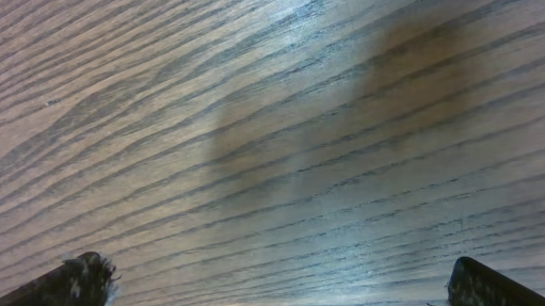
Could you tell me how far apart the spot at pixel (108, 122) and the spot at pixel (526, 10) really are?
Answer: about 16.8 cm
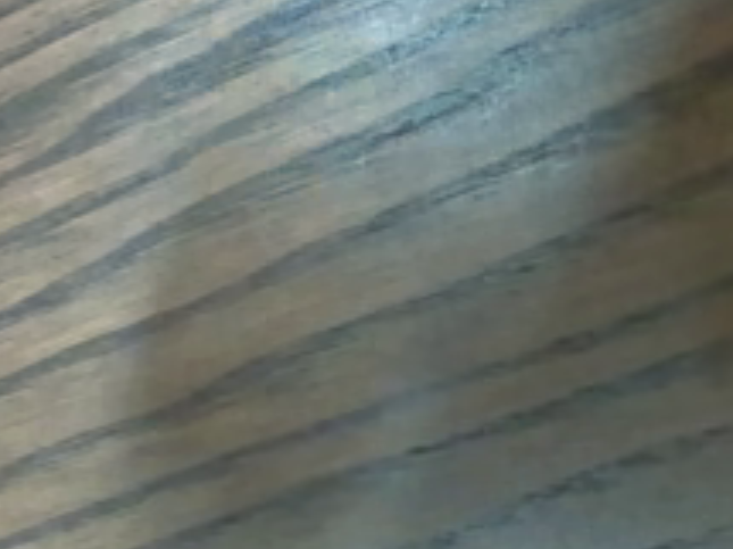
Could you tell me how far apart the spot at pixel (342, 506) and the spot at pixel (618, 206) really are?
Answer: about 5.3 cm
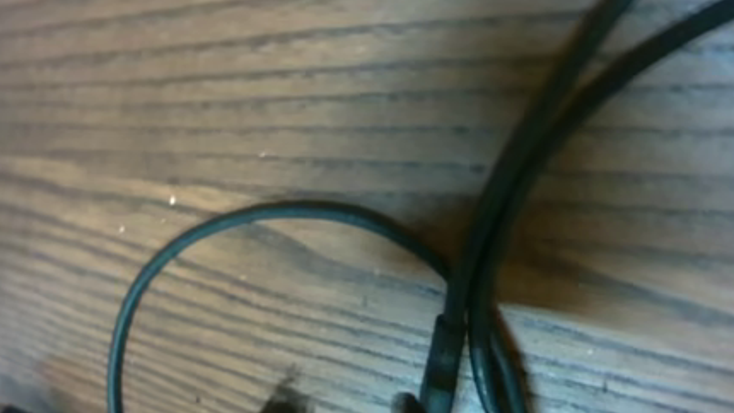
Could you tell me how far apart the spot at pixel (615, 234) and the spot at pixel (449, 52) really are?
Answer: about 4.7 cm
